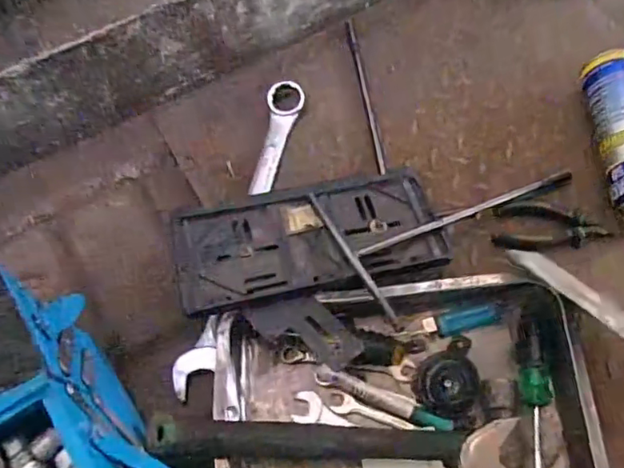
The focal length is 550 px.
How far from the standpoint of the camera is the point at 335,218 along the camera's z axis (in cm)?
61.3

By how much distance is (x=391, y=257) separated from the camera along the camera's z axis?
23.12 inches

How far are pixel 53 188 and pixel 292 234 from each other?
11.39 inches

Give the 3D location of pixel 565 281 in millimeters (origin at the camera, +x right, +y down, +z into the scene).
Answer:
(263, 49, 556)

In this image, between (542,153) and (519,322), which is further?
(542,153)

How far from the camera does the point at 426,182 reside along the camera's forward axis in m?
0.661

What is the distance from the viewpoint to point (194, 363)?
0.594 metres

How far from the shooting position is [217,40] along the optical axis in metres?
0.712

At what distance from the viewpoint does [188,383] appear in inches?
22.87

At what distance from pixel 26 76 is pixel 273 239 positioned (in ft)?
1.068

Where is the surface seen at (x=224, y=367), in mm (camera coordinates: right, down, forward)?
(-86, 134, 552)

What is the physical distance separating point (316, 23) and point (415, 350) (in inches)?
18.07

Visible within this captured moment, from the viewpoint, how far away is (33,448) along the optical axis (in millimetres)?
400

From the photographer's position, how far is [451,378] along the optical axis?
53.8cm

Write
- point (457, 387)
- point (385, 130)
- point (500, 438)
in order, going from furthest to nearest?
point (385, 130) → point (457, 387) → point (500, 438)

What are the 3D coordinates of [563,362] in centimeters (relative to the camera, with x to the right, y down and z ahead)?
(25.3, 12.9, 53.3)

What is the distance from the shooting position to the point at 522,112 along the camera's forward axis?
699mm

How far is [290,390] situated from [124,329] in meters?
0.216

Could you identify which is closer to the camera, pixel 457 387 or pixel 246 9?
pixel 457 387

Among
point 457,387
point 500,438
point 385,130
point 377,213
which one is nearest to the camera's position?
point 500,438

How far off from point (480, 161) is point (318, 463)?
15.72 inches

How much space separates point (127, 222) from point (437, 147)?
38.6cm

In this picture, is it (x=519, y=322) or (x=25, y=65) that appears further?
(x=25, y=65)
